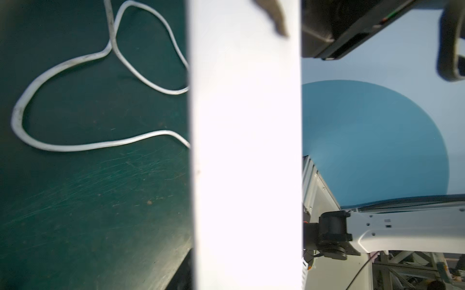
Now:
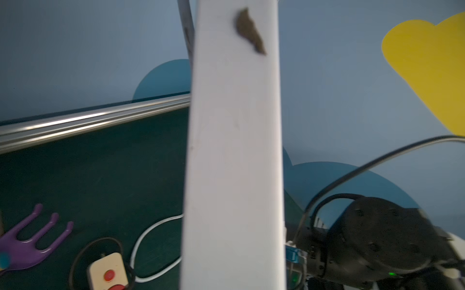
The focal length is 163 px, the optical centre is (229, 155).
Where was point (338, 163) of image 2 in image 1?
[361, 81]
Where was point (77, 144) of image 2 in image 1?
out of view
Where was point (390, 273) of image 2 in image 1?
moved
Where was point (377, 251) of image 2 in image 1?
moved
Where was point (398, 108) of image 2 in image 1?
out of view
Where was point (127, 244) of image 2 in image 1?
out of view
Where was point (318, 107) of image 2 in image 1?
out of view
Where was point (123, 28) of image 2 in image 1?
out of view
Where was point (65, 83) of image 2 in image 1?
out of view
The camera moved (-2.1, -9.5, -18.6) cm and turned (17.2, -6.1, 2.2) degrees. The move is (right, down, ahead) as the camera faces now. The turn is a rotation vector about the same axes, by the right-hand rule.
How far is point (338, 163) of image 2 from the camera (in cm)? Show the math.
Match in image 1: (361, 81)
Lens distortion: small
Without the rotation = (361, 81) rotated by (-17.2, 6.1, -2.2) degrees = (376, 125)
Disparity in x = 376 - 338 = 38 px
Pixels from centre = 376 - 229 = 147 px
Depth = (focal length * move right - pixels from centre * move ahead) / disparity = (163 * (-2.1) - 147 * (-18.6)) / 38 = (-342.3 - (-2734.2)) / 38 = 2391.9 / 38 = 62.9 cm
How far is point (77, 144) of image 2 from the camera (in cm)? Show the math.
Match in image 1: out of view, so can't triangulate
Depth ≈ 38.6 cm
